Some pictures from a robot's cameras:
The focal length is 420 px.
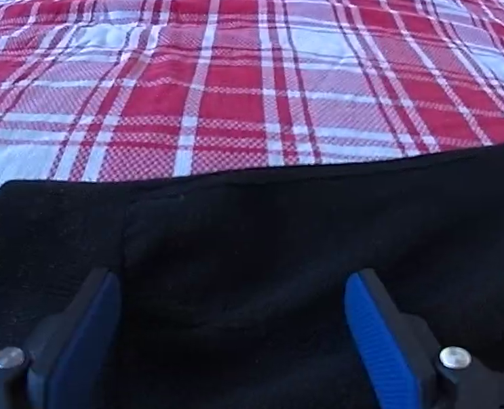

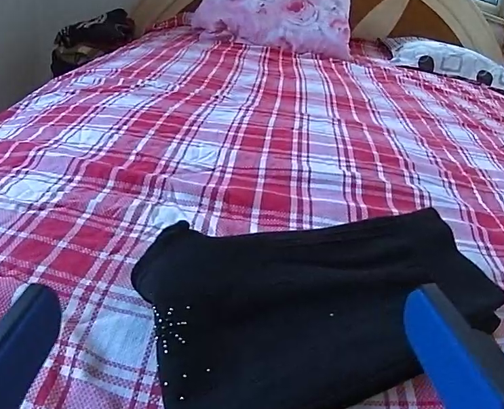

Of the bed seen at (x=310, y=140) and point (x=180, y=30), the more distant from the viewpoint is point (x=180, y=30).
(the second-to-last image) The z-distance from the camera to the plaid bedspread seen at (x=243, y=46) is 278 mm.
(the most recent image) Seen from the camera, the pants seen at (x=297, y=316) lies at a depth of 286 mm.
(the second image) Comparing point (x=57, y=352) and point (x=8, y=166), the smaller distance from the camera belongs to point (x=57, y=352).
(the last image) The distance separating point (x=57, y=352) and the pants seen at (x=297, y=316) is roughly 170 mm.
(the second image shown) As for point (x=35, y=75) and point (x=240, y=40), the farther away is point (x=35, y=75).
